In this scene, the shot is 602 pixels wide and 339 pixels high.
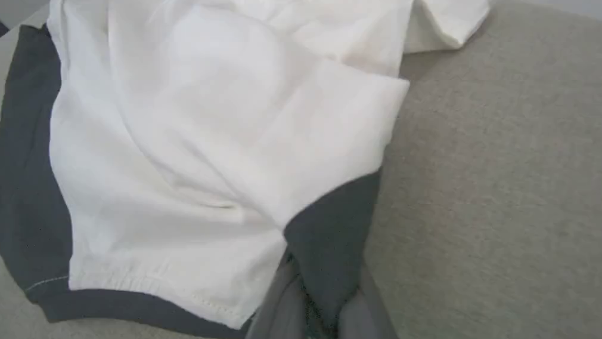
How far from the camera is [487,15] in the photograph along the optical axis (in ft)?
0.75

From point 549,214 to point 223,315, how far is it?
0.542 ft

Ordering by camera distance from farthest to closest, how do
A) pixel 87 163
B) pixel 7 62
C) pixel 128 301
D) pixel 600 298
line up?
pixel 7 62 → pixel 87 163 → pixel 128 301 → pixel 600 298

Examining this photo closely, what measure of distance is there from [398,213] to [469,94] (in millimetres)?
101

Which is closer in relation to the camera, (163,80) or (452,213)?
(452,213)

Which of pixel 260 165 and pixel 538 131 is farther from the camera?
pixel 538 131

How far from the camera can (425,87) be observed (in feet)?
0.63

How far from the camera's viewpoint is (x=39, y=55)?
0.955ft

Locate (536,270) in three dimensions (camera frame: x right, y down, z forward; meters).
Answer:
(0.108, 0.047, 0.124)

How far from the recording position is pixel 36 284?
0.17 meters

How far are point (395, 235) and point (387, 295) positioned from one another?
29mm

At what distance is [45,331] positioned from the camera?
0.527 ft

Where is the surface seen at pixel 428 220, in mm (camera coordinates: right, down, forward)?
(65, 26, 143)

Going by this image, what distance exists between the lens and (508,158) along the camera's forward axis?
155mm

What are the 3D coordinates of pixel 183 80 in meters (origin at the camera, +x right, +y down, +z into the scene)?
(-0.069, -0.052, 0.179)

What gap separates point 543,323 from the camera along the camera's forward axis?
114 mm

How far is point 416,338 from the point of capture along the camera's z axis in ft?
0.40

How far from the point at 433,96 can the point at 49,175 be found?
26.5cm

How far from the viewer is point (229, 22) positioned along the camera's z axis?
19.1cm

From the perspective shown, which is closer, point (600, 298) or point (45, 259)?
point (600, 298)

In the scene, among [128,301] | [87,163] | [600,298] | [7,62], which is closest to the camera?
[600,298]

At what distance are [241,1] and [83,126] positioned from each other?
15.7 cm

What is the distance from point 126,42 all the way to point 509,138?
25.8 cm
